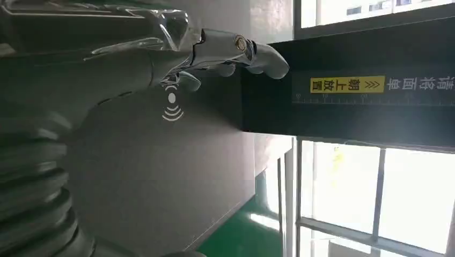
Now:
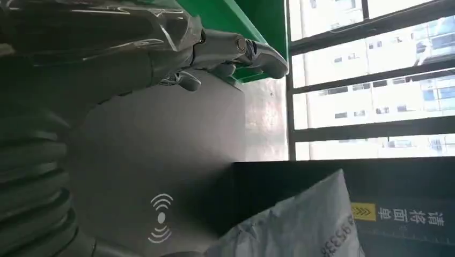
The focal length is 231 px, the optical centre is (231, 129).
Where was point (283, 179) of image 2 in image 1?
[291, 60]
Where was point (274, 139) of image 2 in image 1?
[281, 30]
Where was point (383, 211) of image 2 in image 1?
[392, 82]
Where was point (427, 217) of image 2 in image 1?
[437, 82]
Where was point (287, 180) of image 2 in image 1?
[296, 61]
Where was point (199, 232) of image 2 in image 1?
[210, 115]
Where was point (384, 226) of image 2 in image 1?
[391, 96]
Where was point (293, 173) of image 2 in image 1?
[302, 53]
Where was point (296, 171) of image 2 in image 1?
[306, 50]
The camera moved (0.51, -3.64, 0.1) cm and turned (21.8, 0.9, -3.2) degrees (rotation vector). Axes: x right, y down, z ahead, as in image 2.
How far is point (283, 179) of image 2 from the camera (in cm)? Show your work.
In image 1: (291, 60)
Lens distortion: small
Without the rotation = (291, 60) rotated by (-21.8, -0.9, 3.2) degrees = (286, 153)
Shift in y = 153 - 179 = -26 px
Pixels from centre = 153 - 129 = 24 px
Depth = (focal length * move down - pixels from centre * move ahead) / shift = (231 * (-3.64) - 24 * 0.1) / (-26) = (-840.84 - 2.4) / (-26) = -843.24 / (-26) = 32.4 cm
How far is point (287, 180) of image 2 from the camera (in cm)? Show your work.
In image 1: (296, 61)
Lens distortion: small
Without the rotation = (296, 61) rotated by (-21.8, -0.9, 3.2) degrees = (291, 154)
Shift in y = 154 - 180 = -26 px
Pixels from centre = 154 - 129 = 25 px
Depth = (focal length * move down - pixels from centre * move ahead) / shift = (231 * (-3.64) - 25 * 0.1) / (-26) = (-840.84 - 2.5) / (-26) = -843.34 / (-26) = 32.4 cm
